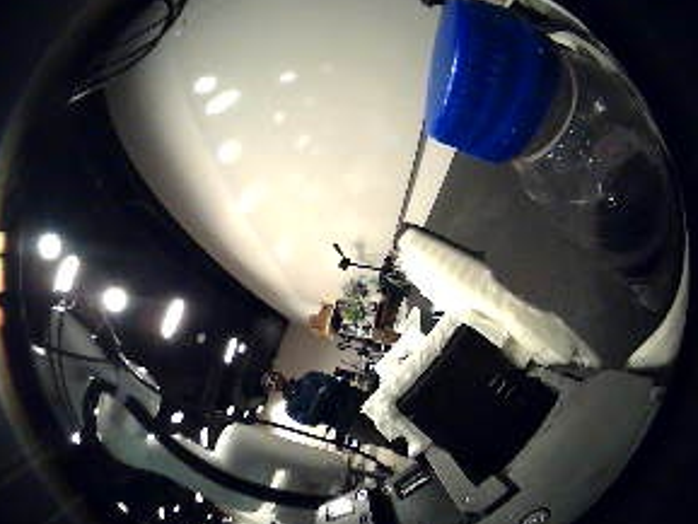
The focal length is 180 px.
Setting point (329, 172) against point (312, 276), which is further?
point (312, 276)

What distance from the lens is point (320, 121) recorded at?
0.729m

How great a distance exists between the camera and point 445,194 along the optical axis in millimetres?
728

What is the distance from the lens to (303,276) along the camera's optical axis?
2.219 meters

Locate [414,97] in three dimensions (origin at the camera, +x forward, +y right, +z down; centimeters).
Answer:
(53.2, 23.6, -61.4)

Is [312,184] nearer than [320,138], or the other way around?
[320,138]

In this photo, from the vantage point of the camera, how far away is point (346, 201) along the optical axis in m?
1.113

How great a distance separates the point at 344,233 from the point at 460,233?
0.963 m

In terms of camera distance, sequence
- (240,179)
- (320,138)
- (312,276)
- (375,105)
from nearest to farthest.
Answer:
(375,105), (320,138), (240,179), (312,276)

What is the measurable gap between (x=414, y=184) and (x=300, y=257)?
1319mm

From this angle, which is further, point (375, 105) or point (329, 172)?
point (329, 172)

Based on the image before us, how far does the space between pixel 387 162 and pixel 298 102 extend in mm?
500

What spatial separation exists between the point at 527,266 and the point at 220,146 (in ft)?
5.011

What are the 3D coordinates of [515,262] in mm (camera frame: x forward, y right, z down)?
(220, 249, -1)

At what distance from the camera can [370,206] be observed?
109.0cm

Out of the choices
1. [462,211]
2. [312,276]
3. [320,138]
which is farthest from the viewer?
[312,276]

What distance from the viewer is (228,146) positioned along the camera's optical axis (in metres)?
0.953

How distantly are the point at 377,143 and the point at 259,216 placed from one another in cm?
116.1

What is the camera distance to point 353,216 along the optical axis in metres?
1.204

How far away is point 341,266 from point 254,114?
118.3 cm

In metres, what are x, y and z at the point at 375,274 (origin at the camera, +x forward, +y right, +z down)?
(1.720, 0.244, 0.111)

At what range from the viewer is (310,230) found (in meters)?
1.463

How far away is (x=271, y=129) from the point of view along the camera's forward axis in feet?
2.653
